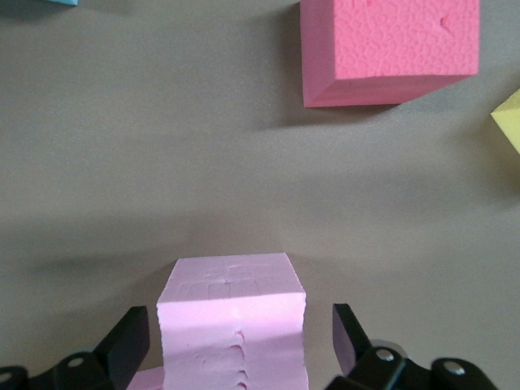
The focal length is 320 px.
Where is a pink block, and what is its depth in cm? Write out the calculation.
Position in the image: (230, 310)
Edge pixels: (160, 325), (302, 321)
Apparent size = √((302 - 160)² + (325 - 321)²) = 142 px
Actual size ≈ 5.7 cm
Depth = focal length · actual size / apparent size = 320 · 5.7 / 142 = 12.8 cm
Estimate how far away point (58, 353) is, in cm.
18.4
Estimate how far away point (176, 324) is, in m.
0.123
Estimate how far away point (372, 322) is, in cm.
19.8
